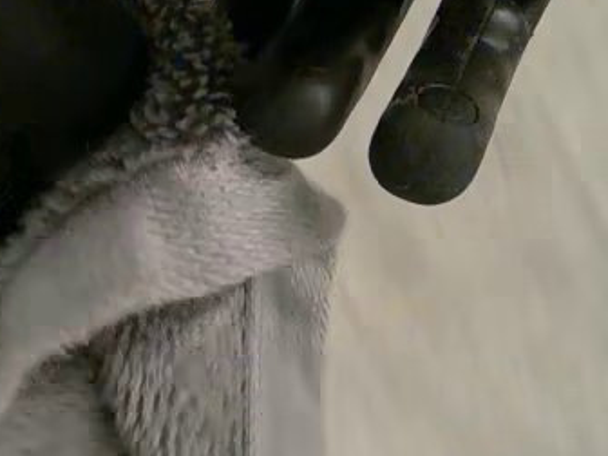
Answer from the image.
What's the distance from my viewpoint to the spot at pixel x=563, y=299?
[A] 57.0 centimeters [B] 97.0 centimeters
A
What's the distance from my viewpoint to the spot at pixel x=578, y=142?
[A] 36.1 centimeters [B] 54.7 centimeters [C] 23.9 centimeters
B
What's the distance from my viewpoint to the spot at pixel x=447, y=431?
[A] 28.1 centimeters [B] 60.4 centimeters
B
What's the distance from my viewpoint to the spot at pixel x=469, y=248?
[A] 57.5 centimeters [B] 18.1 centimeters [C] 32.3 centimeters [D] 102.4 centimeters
A
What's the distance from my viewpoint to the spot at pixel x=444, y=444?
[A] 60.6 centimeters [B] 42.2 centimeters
A
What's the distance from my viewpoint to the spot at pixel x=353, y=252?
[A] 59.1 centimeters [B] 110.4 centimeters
A
